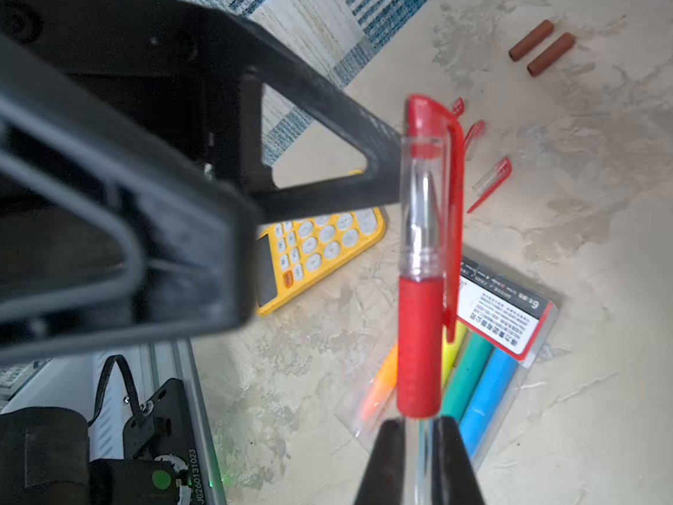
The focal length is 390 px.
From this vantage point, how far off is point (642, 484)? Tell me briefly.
About 177 millimeters from the camera.
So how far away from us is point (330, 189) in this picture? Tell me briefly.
Approximately 119 millimeters.
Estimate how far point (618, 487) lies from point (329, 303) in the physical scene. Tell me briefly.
Just about 233 millimeters.
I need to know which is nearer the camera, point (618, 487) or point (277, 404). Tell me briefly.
That would be point (618, 487).
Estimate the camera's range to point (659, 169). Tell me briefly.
Somewhere near 219 millimeters.
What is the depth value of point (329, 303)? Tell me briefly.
352 millimeters.
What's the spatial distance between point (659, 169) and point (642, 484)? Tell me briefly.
Close to 174 millimeters.
